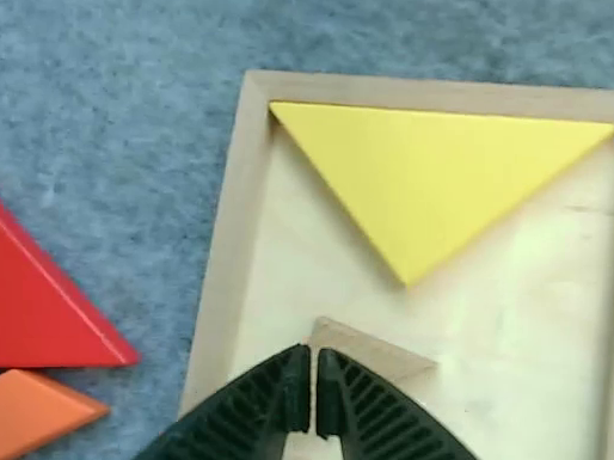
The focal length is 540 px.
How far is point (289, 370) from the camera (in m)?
0.115
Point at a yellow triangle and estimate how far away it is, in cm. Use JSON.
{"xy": [431, 188], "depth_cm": 14.5}
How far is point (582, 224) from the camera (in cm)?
14.2
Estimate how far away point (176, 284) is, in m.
0.169
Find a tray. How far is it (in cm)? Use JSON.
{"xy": [227, 271], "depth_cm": 15.7}
